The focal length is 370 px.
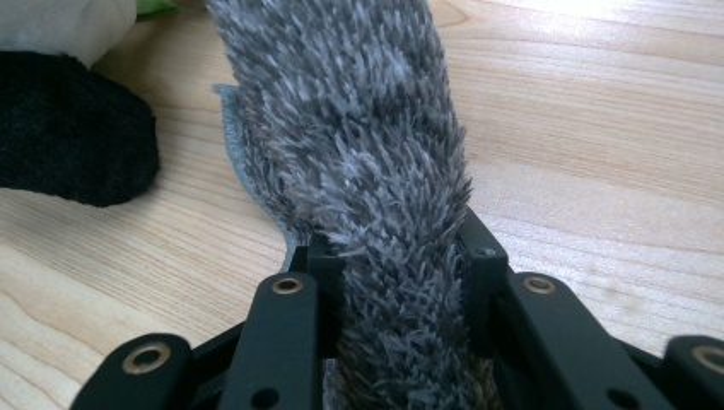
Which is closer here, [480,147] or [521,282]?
[521,282]

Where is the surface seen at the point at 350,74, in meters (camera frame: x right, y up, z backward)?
(-0.002, 0.028, -0.079)

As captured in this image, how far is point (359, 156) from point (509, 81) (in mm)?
93

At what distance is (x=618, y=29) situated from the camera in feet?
0.460

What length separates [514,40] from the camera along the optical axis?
0.148 m

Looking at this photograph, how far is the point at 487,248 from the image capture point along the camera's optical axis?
0.260 ft

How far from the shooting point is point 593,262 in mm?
117

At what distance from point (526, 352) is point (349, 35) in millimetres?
70

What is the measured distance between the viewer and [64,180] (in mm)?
129

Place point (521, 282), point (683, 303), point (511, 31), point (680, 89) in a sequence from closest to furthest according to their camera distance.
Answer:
point (521, 282), point (683, 303), point (680, 89), point (511, 31)

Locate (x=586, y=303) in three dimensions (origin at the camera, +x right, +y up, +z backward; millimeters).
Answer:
(69, -30, -113)

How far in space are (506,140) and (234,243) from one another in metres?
0.109

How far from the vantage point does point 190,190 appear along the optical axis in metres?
0.154

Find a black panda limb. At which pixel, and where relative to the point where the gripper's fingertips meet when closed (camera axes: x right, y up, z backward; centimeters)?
(69,128), offset (-10.8, 3.2, -1.3)

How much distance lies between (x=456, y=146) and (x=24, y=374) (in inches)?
7.01

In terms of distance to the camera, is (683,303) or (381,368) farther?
(683,303)

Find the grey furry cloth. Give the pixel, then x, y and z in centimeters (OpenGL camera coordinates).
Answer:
(359,128), at (0.0, 1.6, -8.0)

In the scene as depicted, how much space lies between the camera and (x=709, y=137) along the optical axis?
0.122 meters

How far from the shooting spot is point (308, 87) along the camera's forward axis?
0.081 meters
